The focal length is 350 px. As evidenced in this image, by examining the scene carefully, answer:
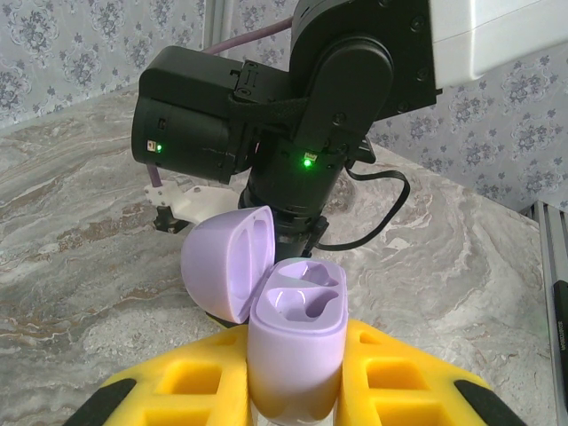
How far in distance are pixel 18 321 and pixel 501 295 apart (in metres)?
0.522

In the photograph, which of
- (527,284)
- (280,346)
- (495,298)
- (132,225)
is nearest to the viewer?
(280,346)

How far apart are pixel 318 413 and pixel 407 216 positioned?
1.562ft

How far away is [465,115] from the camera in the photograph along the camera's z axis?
616 mm

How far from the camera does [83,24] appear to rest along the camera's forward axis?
50.3cm

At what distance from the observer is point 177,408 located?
54 mm

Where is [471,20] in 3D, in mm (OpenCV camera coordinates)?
(78, -79, 141)

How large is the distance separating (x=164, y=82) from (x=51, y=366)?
0.794 feet

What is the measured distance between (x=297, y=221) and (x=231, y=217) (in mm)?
139

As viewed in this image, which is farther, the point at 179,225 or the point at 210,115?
the point at 179,225

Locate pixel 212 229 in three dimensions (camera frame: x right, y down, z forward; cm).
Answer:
(-1.4, 0.3, 7.1)

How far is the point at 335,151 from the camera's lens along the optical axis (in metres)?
0.177

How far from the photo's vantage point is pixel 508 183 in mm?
644

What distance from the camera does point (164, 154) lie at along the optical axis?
194 millimetres

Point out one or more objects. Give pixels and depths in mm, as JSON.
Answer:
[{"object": "case", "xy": [297, 327], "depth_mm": 62}]

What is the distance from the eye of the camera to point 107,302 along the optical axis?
1.044ft

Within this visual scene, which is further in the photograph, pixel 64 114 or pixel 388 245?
pixel 64 114

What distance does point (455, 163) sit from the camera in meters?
0.671
